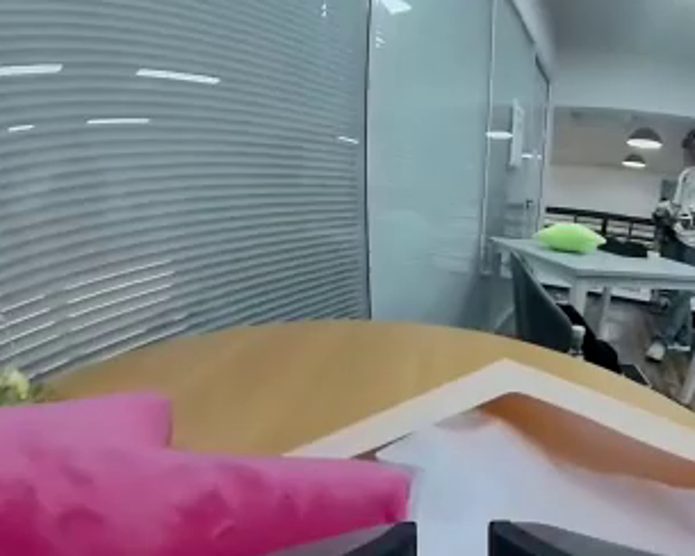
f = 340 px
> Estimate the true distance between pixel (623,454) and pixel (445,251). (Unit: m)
1.347
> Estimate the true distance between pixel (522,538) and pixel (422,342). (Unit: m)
0.435
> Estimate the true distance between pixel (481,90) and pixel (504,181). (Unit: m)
0.573
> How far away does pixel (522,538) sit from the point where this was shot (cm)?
6.7
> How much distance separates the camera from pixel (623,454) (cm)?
15.7
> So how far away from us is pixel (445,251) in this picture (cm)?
146.2
